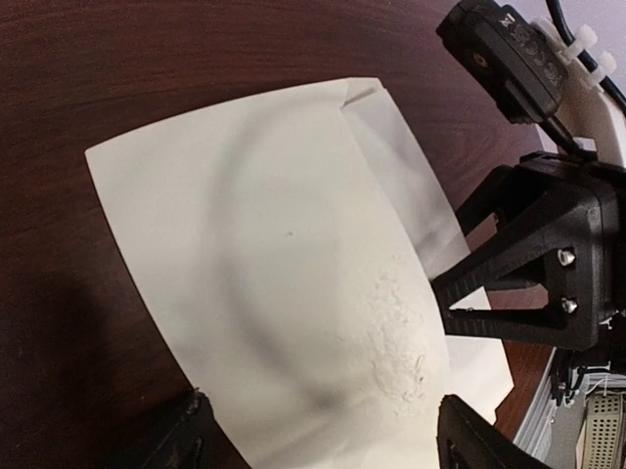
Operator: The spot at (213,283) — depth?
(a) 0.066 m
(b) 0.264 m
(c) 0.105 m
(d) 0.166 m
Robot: (c) 0.105 m
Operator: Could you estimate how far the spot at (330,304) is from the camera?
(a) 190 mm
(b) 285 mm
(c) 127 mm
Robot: (c) 127 mm
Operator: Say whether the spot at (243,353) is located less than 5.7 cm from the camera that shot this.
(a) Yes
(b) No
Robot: (b) No
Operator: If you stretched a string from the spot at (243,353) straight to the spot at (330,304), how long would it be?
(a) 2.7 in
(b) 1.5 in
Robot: (b) 1.5 in
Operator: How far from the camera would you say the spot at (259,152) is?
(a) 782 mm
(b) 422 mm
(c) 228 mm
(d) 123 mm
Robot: (d) 123 mm
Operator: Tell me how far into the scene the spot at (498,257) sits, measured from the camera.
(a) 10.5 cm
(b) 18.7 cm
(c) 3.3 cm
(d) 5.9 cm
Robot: (a) 10.5 cm
